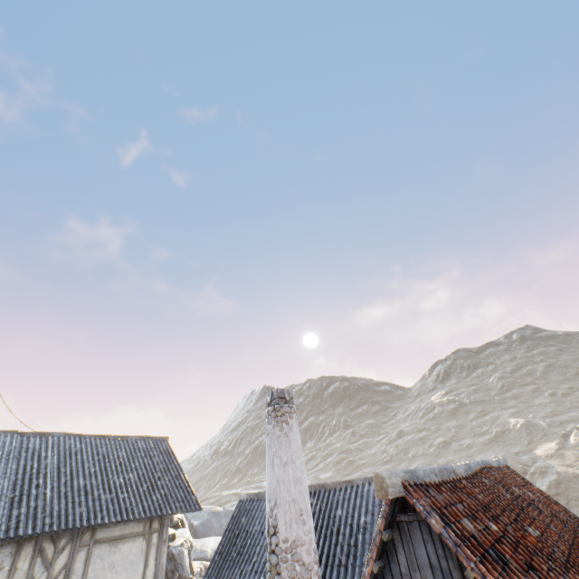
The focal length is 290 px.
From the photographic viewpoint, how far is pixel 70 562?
8352 mm

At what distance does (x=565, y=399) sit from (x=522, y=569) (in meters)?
75.2

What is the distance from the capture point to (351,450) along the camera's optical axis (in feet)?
219

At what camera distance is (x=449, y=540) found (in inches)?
151

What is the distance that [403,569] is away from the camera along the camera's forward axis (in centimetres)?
429

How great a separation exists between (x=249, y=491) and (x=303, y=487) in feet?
204

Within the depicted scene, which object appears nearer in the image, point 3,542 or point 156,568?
point 3,542

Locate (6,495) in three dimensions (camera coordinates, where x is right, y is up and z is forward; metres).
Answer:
(-8.19, -5.97, 8.39)

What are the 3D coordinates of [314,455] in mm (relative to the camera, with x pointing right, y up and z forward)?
(6338, -42291, 73750)

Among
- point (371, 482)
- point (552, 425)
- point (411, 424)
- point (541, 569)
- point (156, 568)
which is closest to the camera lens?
point (541, 569)

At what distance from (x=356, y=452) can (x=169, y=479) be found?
6454 centimetres

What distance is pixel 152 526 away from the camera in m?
10.1

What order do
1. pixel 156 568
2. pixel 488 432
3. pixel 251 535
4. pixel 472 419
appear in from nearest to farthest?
pixel 251 535 → pixel 156 568 → pixel 488 432 → pixel 472 419

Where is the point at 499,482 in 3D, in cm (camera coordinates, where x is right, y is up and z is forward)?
(516, -474, 711)

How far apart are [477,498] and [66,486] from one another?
11.9 metres

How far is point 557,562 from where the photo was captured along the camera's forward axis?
4.82m

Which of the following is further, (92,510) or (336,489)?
(92,510)

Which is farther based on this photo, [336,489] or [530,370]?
[530,370]

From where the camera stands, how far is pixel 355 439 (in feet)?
249

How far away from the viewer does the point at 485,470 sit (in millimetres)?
7367

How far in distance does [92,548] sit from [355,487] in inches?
325

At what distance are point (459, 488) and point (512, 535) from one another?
0.91m

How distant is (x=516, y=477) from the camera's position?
8.55m
